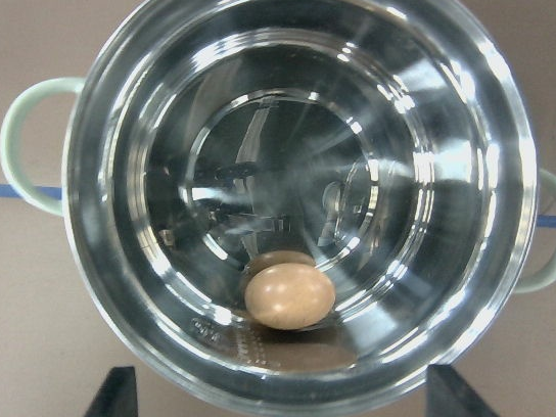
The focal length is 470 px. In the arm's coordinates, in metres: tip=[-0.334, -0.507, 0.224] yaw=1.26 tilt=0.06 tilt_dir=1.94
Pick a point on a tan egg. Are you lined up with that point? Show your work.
Tan egg: at (289, 296)
Spot straight below the gripper: (247, 271)
Gap right in the picture ≈ 0.025 m
Gap up in the picture ≈ -0.011 m
Picture right, in the arm's axes = (cos(yaw), sin(yaw)) = (cos(1.26), sin(1.26)) = (0.306, 0.952)
Picture up, in the arm's axes = (-sin(yaw), cos(yaw)) = (-0.952, 0.306)
Move = gap right * picture right + gap up * picture up = 0.025 * (0.306, 0.952) + (-0.011) * (-0.952, 0.306) = (0.018, 0.020) m
Target = tip + move = (-0.334, -0.507) + (0.018, 0.020) = (-0.316, -0.487) m
Length of the move = sqrt(0.018^2 + 0.020^2) = 0.027 m
Lined up (within 0.02 m)? 0.027 >= 0.02, so no
